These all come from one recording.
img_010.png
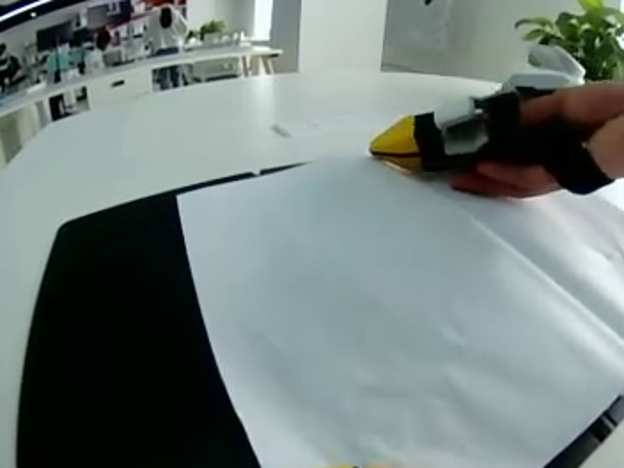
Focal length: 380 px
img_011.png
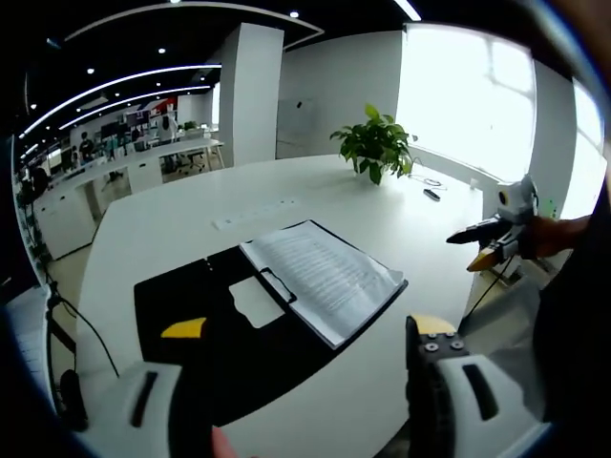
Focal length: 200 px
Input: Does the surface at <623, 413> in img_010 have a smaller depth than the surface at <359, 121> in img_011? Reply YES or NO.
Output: YES
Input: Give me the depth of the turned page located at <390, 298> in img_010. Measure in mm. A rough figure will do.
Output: 186 mm
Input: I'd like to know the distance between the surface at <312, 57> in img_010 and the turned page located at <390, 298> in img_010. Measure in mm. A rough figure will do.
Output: 2821 mm
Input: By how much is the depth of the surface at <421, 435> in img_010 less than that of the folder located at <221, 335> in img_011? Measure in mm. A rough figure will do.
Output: 134 mm
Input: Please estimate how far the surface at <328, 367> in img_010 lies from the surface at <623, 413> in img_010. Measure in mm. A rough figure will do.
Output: 148 mm
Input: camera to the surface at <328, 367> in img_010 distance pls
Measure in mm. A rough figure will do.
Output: 151 mm
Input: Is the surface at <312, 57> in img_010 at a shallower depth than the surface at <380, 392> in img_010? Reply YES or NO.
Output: NO
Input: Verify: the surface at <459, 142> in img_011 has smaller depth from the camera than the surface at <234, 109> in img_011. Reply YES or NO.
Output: YES
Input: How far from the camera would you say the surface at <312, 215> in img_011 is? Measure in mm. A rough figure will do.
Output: 607 mm
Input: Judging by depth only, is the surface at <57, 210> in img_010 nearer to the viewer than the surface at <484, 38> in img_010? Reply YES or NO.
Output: YES
